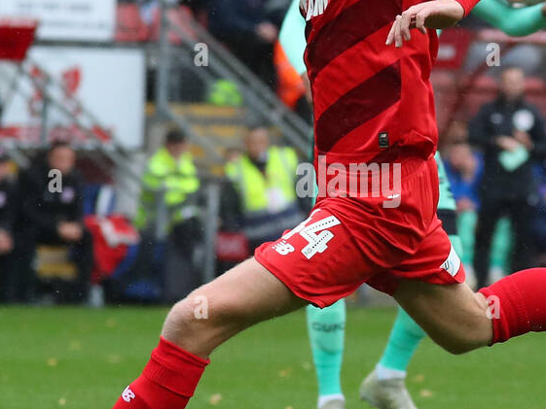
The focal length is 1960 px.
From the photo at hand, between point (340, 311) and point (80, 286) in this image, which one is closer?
point (340, 311)

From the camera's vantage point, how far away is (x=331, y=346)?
8506 mm

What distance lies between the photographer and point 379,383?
28.1 feet

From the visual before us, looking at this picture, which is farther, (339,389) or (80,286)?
(80,286)

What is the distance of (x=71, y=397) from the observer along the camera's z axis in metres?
10.2

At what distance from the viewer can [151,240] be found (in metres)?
18.1

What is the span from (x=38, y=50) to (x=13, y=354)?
565 cm

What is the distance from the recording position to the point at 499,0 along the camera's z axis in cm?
767

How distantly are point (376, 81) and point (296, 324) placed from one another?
10.8 meters

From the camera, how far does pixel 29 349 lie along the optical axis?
43.6ft

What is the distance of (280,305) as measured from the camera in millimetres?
5258

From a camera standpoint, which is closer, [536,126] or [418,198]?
[418,198]

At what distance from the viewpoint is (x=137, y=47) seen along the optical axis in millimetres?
18252

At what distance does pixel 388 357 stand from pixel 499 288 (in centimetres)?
276

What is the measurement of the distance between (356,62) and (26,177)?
12285mm

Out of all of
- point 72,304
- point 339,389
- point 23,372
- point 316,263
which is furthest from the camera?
point 72,304

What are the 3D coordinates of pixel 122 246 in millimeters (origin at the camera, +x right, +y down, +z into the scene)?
(-1377, 383, 18016)

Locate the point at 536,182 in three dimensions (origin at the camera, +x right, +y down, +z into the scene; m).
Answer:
(2.48, -0.21, 18.41)

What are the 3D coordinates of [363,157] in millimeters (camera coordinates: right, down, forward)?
(250, -129, 5430)

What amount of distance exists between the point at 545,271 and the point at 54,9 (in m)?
12.4

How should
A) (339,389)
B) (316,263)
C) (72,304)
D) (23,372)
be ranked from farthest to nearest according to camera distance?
(72,304)
(23,372)
(339,389)
(316,263)

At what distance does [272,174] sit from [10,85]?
2.51 metres

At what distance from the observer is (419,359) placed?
12.9 metres
